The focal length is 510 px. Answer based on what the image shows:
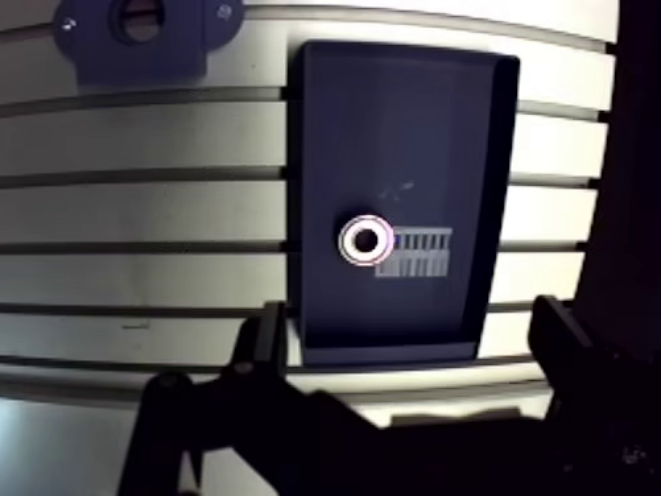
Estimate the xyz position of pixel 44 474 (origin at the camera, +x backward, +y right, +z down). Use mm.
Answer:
(-388, -270, 214)

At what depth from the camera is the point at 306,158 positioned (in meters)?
0.280

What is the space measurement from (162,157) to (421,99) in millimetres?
163

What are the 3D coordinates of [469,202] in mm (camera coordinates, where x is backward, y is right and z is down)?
(-323, 91, -30)

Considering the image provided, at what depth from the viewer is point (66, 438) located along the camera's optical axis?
370mm

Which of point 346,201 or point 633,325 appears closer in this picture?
point 346,201

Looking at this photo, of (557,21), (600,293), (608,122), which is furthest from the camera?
(600,293)

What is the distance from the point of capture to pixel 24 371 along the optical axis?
1.167 feet

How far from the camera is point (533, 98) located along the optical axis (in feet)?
0.999

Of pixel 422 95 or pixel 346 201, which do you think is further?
pixel 346 201

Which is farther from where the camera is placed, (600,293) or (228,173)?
(600,293)

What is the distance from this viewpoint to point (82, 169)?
0.978 ft

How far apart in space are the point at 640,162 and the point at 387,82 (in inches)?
55.28

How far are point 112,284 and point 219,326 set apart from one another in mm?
82

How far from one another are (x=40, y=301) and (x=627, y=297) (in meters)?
1.721

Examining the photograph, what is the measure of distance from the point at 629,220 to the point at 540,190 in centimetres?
134.4

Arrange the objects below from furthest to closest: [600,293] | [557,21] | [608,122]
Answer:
[600,293], [608,122], [557,21]

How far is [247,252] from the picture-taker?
1.094 feet

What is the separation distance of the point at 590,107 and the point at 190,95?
0.267 meters

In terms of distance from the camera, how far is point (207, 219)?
0.320 meters

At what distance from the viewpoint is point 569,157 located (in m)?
0.323

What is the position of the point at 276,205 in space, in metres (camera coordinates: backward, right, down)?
(-0.320, -0.034, -0.027)

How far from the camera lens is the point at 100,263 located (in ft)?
1.064
